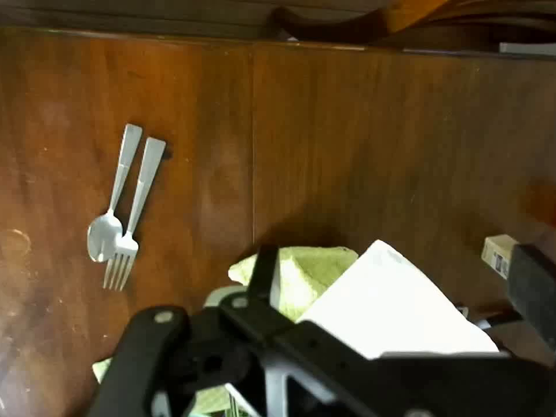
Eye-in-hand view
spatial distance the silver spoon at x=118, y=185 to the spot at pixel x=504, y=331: 27 inches
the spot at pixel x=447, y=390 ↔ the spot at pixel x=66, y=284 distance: 21 inches
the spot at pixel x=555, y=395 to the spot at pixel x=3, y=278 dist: 23 inches
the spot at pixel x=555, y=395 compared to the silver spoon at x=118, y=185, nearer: the spot at pixel x=555, y=395
